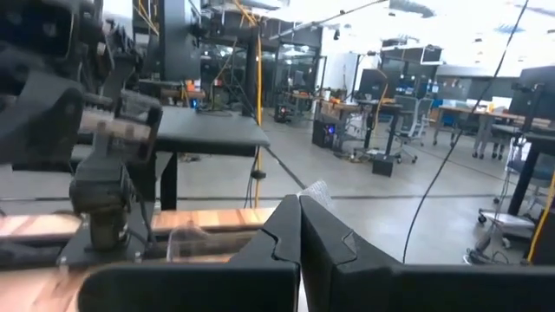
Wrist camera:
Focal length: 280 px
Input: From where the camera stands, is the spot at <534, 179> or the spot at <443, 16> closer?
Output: spot at <534, 179>
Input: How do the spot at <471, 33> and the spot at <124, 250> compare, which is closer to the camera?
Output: spot at <124, 250>
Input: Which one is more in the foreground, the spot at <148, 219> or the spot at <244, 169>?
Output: spot at <148, 219>
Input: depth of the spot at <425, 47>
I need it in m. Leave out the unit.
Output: 5.25
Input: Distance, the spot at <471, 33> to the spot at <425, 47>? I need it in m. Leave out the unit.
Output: 0.79
